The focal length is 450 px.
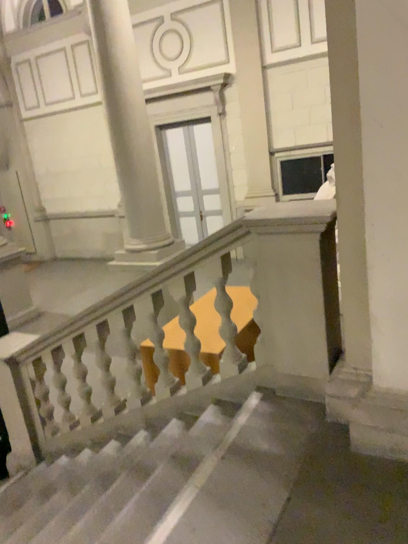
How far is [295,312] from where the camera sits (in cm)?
234

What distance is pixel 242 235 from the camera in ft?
7.90

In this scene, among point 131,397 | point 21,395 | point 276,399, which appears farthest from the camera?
point 21,395

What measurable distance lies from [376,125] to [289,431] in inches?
57.5

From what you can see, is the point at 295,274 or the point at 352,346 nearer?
the point at 352,346

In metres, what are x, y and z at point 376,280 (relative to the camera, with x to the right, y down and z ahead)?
(0.70, 0.06, 1.83)

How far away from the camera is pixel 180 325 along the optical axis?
9.36 feet

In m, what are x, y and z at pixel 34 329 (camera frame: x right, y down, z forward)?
(-1.60, 0.60, 4.30)

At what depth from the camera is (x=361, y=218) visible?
73.1 inches

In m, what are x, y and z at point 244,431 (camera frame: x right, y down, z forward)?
(0.21, 0.83, 2.29)

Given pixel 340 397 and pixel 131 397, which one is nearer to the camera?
pixel 340 397

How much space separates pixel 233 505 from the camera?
1826 millimetres

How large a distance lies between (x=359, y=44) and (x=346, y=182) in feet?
1.76

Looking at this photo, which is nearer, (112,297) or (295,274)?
(295,274)

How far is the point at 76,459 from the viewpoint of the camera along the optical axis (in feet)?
11.0

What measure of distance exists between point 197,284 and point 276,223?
69 centimetres

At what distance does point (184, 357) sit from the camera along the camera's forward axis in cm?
373

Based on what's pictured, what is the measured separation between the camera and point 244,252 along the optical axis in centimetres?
243

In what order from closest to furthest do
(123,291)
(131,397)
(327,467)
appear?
1. (327,467)
2. (123,291)
3. (131,397)

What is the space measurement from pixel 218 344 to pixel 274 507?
211cm

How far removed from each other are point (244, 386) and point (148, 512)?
91cm

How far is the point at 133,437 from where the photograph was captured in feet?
10.5

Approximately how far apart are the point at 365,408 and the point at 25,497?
2.49 metres
